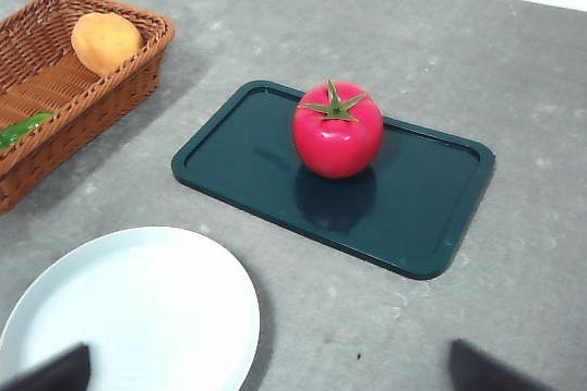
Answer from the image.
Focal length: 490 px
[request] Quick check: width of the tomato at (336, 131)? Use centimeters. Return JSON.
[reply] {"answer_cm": 7.5}
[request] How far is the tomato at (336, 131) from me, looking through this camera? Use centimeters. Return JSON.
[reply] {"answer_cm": 39.6}
